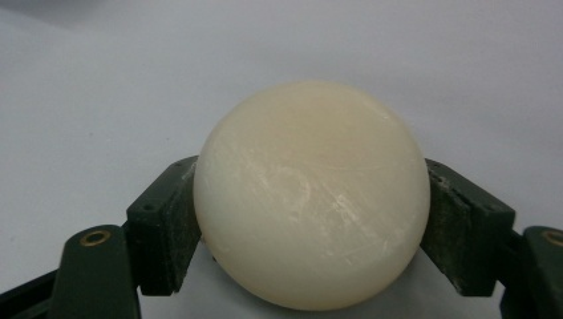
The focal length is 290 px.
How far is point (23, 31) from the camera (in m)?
0.163
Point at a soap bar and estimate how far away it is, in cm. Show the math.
Location: (311, 189)
Edge pixels: (194, 196), (429, 196)
Size in pixels = 429 − 194 = 235 px
Actual size ≈ 6.1 cm
Distance = focal length × actual size / size in pixels = 290 × 6.1 / 235 = 7.5 cm
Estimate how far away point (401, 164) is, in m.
0.075
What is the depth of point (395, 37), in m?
0.138
